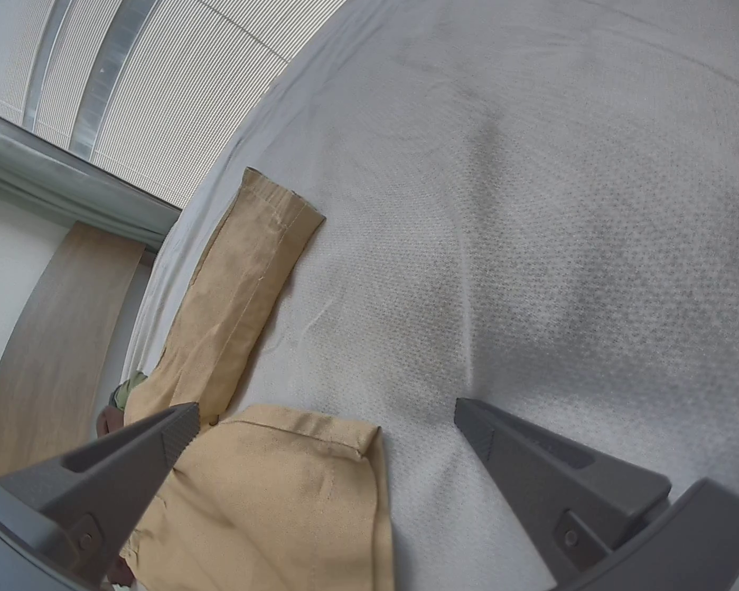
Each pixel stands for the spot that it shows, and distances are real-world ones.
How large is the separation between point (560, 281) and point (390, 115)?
153 mm

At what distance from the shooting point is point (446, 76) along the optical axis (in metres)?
0.136

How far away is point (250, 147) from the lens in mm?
437

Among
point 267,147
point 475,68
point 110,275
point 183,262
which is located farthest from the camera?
point 110,275

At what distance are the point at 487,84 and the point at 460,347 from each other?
0.426ft

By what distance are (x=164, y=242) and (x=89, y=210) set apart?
40.4 centimetres

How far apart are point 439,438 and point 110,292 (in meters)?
1.390

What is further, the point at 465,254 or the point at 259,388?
the point at 259,388

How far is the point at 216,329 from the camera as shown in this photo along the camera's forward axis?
0.189 meters

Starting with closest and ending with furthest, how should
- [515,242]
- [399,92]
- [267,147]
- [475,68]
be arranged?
[515,242] → [475,68] → [399,92] → [267,147]

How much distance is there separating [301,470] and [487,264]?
10.5 cm

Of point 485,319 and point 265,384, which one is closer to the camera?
point 485,319

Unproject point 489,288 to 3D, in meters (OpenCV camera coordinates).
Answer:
(0.040, -0.002, 0.089)

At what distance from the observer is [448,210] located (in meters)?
0.109

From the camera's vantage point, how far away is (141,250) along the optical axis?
1077 millimetres

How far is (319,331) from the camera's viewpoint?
0.140m

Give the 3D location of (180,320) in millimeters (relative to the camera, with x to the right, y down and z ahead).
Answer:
(-233, 36, 291)

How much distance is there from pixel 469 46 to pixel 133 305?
1.402 meters

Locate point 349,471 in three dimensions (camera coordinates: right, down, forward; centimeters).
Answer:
(-0.6, 6.8, 9.6)

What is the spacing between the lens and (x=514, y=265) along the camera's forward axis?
0.085 metres

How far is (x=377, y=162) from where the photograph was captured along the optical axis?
0.507ft

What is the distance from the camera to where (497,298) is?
0.086 metres

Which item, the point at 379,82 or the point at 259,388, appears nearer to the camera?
the point at 259,388
